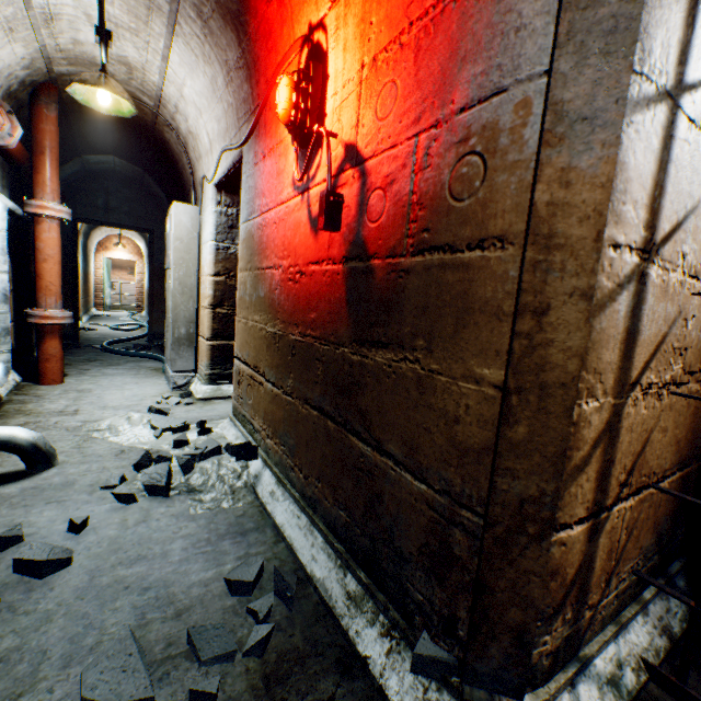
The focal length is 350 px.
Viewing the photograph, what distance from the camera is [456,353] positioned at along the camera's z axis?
89cm

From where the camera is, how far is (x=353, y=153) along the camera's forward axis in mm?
1296

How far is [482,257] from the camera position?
827 millimetres

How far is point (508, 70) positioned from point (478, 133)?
0.12 m

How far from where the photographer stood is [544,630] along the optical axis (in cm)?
87

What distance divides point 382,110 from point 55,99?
4.07 meters

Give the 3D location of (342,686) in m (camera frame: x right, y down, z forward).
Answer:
(-0.02, 0.97, 1.02)

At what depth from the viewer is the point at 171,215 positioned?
3678 millimetres

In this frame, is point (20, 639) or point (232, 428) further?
point (232, 428)

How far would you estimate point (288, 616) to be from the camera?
123cm

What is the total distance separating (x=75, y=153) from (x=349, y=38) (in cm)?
577

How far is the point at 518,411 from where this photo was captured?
30.4 inches

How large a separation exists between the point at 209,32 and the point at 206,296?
2091 millimetres

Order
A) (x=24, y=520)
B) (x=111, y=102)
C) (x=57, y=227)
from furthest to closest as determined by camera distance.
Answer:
(x=57, y=227)
(x=111, y=102)
(x=24, y=520)

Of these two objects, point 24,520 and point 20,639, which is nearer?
point 20,639

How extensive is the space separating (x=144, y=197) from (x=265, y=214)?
5932 mm

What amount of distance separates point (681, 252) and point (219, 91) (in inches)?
120

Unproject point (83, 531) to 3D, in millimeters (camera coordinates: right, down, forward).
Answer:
(-1185, 805, 1557)

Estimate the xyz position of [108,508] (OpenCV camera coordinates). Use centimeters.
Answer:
(-119, 78, 173)

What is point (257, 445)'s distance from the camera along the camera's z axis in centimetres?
221

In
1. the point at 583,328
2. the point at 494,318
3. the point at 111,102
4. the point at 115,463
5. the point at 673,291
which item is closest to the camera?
the point at 583,328

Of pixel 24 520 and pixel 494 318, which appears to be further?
pixel 24 520

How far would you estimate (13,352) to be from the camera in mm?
3736
